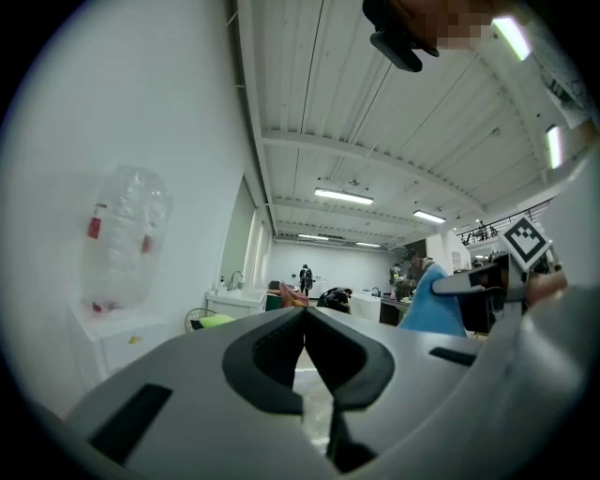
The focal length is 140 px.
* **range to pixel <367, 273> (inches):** 185.6
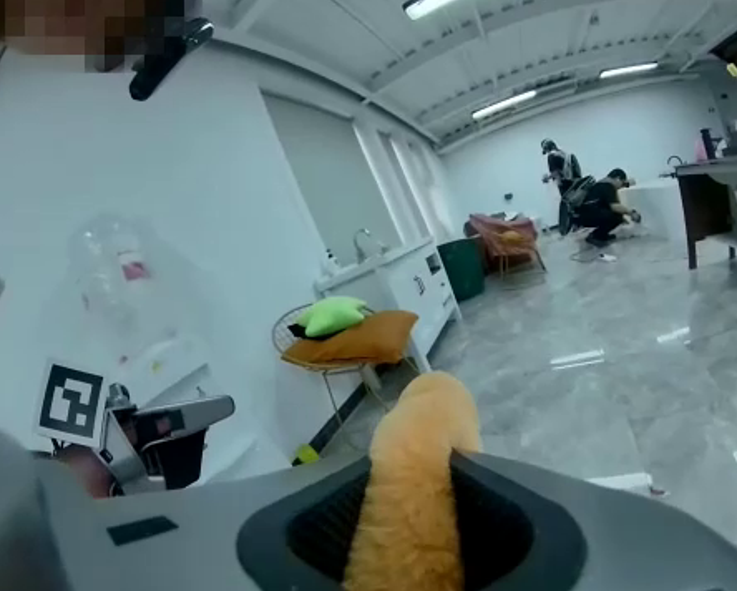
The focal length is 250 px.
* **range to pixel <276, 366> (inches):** 47.1
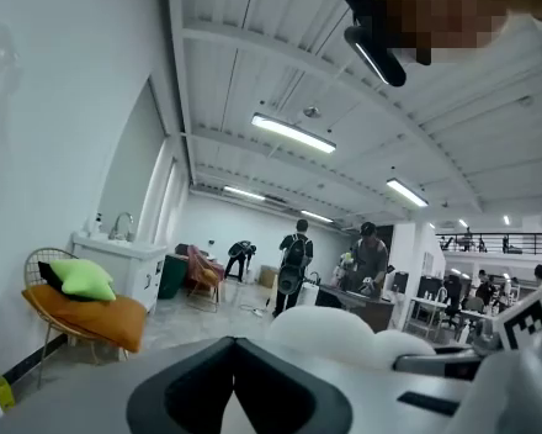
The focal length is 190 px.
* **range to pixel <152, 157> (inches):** 89.6
